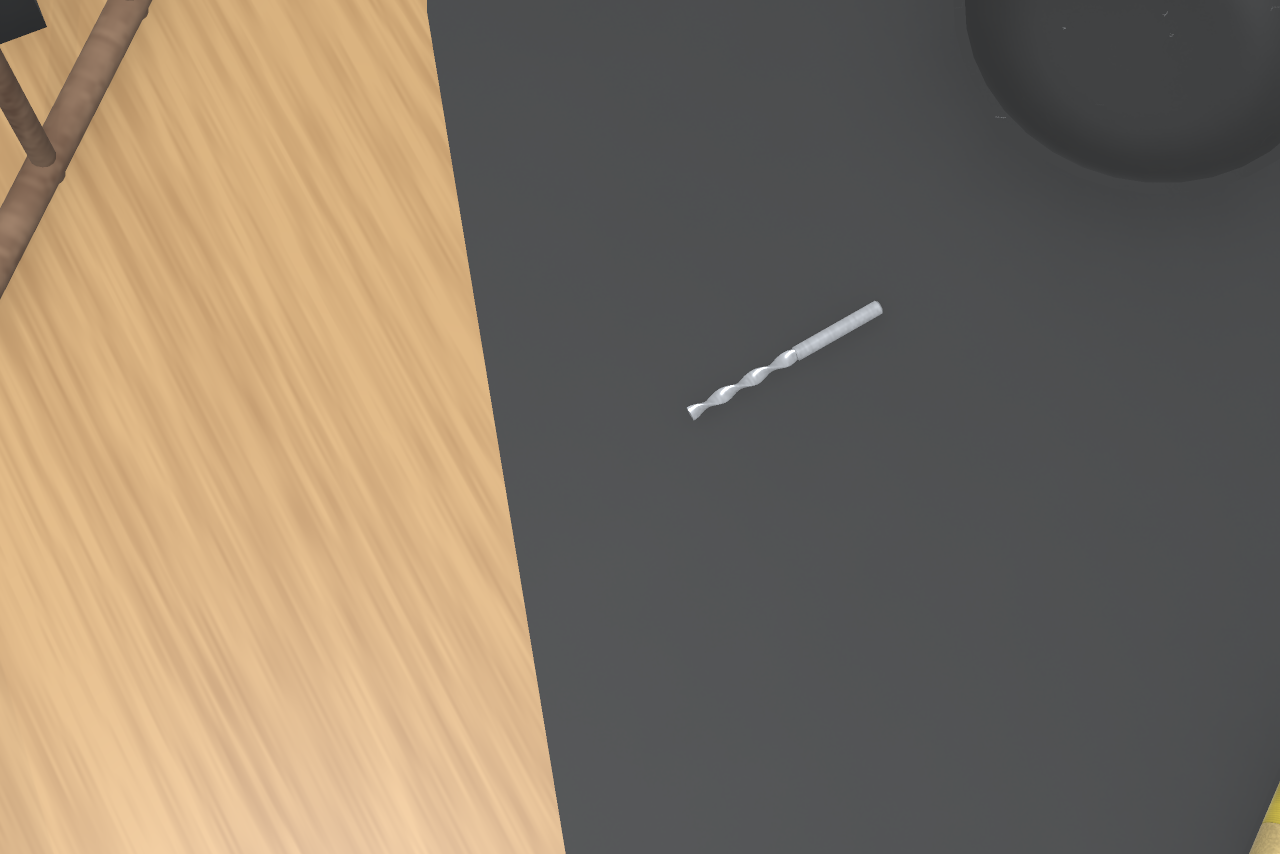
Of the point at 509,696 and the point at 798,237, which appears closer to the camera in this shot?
the point at 509,696

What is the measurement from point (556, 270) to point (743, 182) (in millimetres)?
55

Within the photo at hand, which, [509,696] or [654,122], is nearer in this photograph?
[509,696]

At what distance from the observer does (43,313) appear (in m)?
0.613

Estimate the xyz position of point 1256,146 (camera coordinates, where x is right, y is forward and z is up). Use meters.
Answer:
(0.158, 0.614, 0.072)

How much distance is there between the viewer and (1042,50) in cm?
63.3

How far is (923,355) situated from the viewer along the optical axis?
610 millimetres

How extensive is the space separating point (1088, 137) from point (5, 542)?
29.5cm

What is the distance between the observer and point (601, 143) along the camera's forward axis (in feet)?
2.061

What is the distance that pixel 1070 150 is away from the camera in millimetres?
616

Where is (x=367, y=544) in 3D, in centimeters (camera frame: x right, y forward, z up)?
(-6.8, 59.4, -2.9)

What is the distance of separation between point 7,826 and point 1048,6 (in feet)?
1.111

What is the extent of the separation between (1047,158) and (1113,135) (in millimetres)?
28

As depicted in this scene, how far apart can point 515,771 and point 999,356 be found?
0.530 feet

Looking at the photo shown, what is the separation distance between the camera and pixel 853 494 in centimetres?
59.8

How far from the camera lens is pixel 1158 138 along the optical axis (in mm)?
625

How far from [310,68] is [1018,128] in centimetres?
18.7

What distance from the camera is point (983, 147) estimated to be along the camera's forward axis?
2.061 feet

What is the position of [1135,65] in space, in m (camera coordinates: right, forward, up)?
(0.131, 0.632, 0.095)

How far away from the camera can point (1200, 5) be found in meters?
0.637
